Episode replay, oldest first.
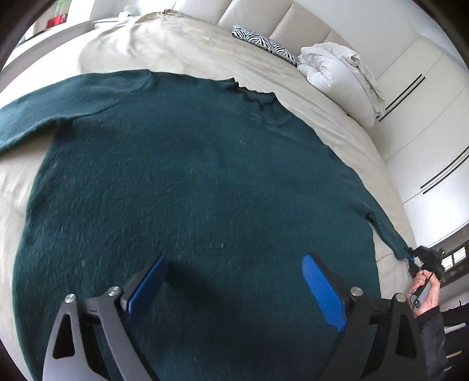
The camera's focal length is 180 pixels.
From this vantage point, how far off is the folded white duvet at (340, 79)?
around 76.6 centimeters
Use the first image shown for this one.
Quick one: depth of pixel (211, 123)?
around 21.8 centimeters
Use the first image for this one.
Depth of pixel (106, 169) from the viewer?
around 12.9 centimeters
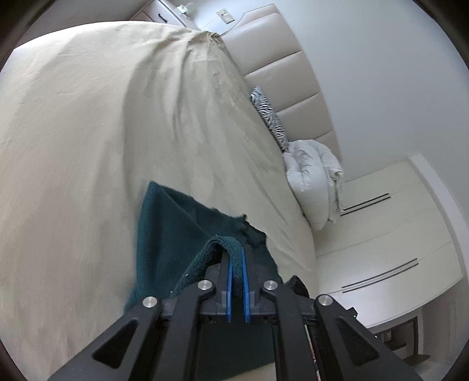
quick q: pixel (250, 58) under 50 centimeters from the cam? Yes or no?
no
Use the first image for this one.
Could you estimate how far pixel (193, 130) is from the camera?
around 19.7 centimeters
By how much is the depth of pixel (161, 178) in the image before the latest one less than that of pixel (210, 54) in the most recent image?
59.2 centimeters
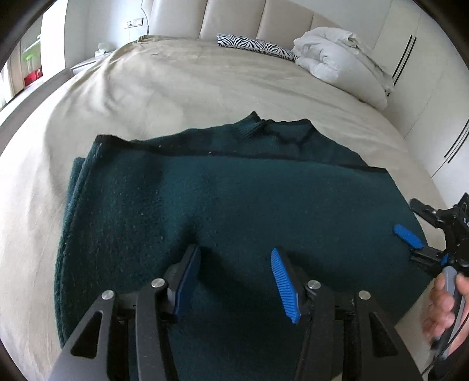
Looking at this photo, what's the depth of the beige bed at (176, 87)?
around 30.1 centimeters
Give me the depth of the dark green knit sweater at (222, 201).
around 14.5 centimeters
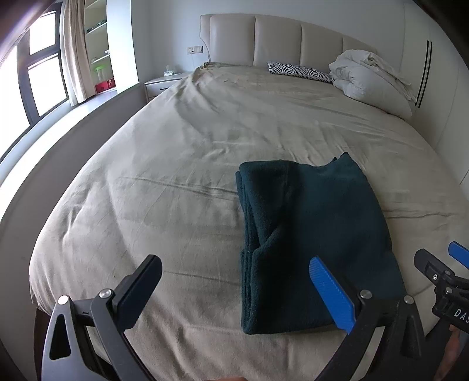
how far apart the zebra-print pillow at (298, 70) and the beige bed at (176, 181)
around 159.0 centimeters
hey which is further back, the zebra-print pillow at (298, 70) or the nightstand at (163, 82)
the nightstand
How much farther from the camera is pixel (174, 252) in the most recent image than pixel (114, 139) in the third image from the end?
5.2 centimeters
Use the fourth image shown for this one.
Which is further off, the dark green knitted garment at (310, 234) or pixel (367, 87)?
pixel (367, 87)
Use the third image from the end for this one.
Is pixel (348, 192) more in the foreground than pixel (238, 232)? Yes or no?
no
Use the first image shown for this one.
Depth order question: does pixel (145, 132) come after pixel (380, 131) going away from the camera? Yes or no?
no
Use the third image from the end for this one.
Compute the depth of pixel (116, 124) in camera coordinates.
around 18.6 centimeters
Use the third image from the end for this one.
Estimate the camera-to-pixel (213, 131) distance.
around 44.7 centimeters
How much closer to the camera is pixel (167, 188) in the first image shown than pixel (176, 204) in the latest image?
13.4 centimeters
